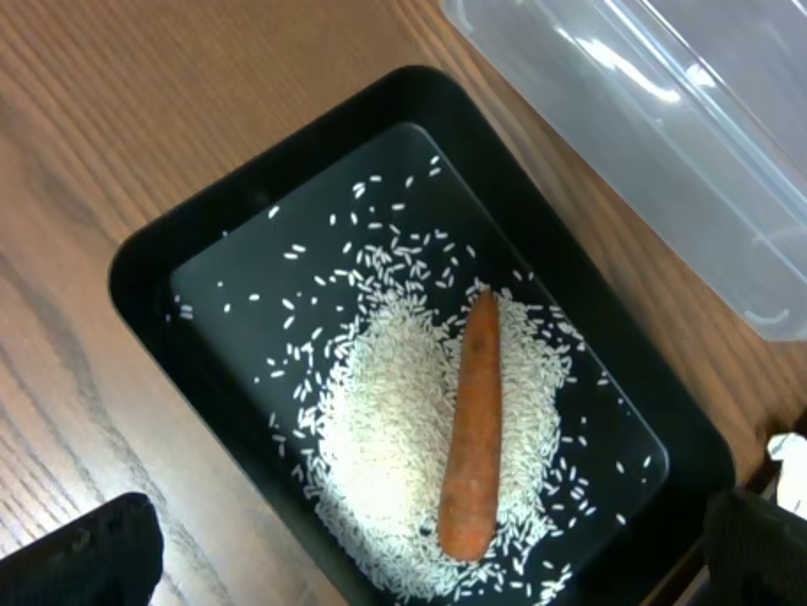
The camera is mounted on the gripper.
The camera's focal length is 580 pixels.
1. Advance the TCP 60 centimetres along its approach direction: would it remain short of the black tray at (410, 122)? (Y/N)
N
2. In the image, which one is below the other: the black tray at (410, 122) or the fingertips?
In the image, the fingertips are below the black tray at (410, 122).
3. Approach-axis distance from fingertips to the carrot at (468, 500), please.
12.9 centimetres from the fingertips.
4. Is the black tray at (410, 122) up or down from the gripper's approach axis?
It's up.
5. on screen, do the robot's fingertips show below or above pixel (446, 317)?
In the frame, the robot's fingertips are below pixel (446, 317).
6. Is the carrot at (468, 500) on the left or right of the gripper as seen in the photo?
Right, no doubt.
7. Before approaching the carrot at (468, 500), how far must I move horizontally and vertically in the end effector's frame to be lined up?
Shift 1.9 centimetres to the right and 11.8 centimetres down.
